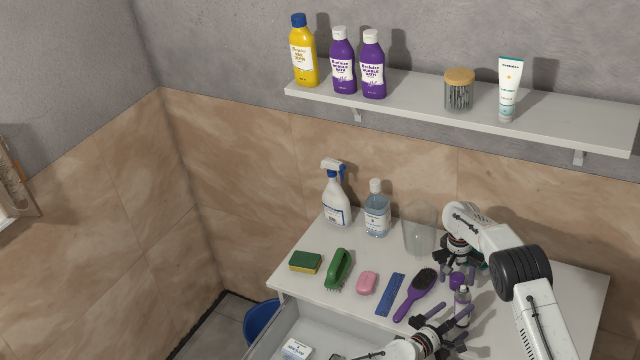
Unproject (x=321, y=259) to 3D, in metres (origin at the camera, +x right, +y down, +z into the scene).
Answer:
(0.005, 0.258, 1.927)

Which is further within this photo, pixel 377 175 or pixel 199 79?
pixel 199 79

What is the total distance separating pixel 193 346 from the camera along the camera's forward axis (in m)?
2.788

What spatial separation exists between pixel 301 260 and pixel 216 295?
3.911ft

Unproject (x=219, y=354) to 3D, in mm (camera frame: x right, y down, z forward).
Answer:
(-464, 805, 2735)

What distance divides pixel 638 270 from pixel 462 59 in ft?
2.612

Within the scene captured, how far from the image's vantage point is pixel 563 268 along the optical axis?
5.898 feet

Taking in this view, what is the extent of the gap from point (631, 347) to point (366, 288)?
88.0 cm

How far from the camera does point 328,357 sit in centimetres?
190.3

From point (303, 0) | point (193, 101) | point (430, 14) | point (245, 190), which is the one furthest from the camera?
point (245, 190)

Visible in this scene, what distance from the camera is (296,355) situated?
1.883m

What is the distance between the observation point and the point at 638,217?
62.86 inches

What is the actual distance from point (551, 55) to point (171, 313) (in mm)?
1969

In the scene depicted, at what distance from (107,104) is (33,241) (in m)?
0.529

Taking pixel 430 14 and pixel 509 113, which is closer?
pixel 509 113

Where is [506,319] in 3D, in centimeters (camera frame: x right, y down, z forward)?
(52.8, 39.5, 167.8)

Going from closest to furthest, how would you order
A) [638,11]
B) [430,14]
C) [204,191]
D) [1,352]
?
[638,11] < [430,14] < [1,352] < [204,191]

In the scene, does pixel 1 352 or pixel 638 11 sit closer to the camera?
pixel 638 11

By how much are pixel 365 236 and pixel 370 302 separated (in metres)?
0.286

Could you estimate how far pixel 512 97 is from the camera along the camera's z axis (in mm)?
1379

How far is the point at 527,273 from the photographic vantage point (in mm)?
1167

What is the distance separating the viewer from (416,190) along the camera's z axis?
194.6cm

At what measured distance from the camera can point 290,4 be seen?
1756 millimetres
